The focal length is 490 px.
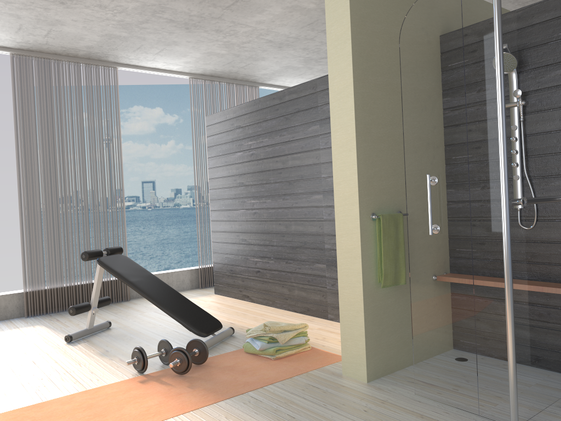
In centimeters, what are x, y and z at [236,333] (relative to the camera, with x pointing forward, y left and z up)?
(402, 36, -102)

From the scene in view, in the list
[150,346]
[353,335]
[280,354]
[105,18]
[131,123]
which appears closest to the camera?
[353,335]

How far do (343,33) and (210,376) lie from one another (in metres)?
2.22

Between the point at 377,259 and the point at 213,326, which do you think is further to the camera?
the point at 213,326

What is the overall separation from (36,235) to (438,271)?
169 inches

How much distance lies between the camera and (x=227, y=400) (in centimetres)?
264

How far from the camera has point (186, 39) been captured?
4.95 m

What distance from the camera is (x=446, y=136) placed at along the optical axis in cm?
235

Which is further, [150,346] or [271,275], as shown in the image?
[271,275]

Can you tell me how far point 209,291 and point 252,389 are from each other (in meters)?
3.34

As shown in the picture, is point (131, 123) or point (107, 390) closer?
point (107, 390)

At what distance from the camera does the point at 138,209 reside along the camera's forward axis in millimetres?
34071

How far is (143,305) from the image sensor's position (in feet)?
17.8

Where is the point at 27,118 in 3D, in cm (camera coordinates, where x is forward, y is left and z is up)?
(506, 264, 96)

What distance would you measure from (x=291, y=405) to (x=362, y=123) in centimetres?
160

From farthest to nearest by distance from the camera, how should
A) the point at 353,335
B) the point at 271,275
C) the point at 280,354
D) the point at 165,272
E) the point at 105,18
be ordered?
1. the point at 165,272
2. the point at 271,275
3. the point at 105,18
4. the point at 280,354
5. the point at 353,335

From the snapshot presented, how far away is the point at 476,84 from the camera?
2217 millimetres

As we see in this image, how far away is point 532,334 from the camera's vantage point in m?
2.26

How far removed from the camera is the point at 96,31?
460 centimetres

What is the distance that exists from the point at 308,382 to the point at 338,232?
898mm

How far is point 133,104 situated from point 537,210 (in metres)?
34.5

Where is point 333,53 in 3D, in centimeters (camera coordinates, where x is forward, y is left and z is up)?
(288, -32, 93)

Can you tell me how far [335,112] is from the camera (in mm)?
2896
